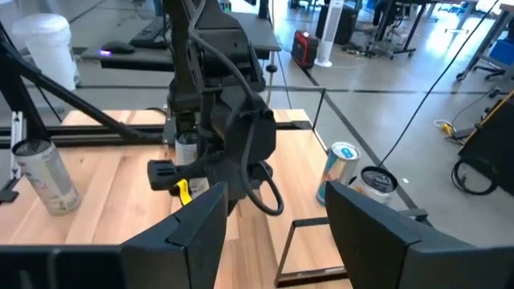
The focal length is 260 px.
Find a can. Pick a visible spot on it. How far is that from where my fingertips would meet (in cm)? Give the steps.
Where the fingertips would meet: pixel (280, 190), depth ~ 10.9 cm
Can: pixel (34, 152), depth ~ 43.1 cm
Ahead = object depth - fingertip depth = 43.1 - 10.9 = 32.2 cm
Right of the fingertips ~ -37.8 cm
Down from the fingertips ~ -0.8 cm
Straight-line distance = sqrt(ahead**2 + right**2 + down**2) = sqrt(32.2**2 + (-37.8)**2 + (-0.8)**2) = 49.7 cm
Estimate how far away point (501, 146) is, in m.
1.912
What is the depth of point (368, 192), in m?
0.378
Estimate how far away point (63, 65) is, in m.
2.405
